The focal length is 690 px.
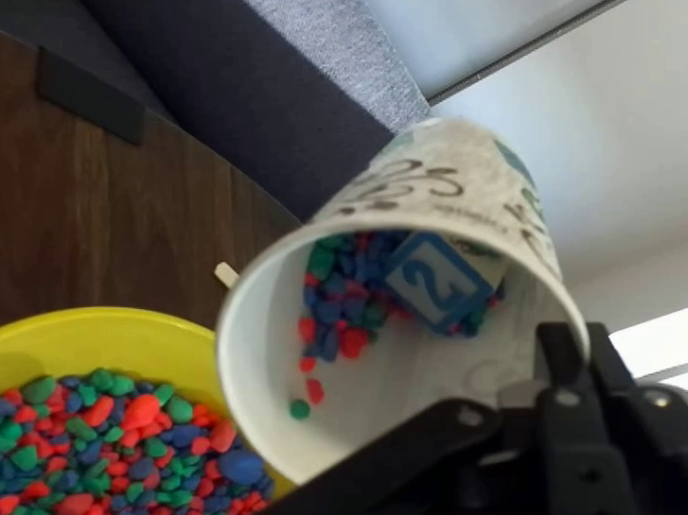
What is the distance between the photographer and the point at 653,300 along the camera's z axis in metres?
1.55

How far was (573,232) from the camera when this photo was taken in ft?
5.69

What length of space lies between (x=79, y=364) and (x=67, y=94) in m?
0.15

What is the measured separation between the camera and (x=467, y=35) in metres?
1.59

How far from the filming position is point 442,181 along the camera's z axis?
0.15m

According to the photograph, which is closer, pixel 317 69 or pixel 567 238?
pixel 317 69

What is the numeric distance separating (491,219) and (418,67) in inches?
62.19

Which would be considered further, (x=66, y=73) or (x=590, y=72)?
(x=590, y=72)

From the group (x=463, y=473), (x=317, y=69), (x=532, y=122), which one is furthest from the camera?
(x=532, y=122)

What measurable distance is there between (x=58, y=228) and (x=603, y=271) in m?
1.67

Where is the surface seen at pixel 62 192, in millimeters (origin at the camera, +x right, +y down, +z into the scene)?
(-112, -26, 303)

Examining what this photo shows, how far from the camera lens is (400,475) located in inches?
3.99

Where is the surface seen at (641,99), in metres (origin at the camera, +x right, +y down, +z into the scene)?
(0.679, -0.364, 1.533)

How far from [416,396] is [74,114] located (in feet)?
0.71

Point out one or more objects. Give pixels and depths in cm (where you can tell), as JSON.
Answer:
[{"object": "yellow bowl", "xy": [68, 332], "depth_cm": 20.8}, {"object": "cup", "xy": [437, 186], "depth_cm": 15.3}, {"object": "block", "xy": [437, 281]}]

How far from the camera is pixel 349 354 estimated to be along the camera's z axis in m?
0.19

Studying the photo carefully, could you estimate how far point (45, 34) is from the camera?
4.195ft

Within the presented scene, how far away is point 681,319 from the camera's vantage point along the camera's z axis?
142.1 centimetres
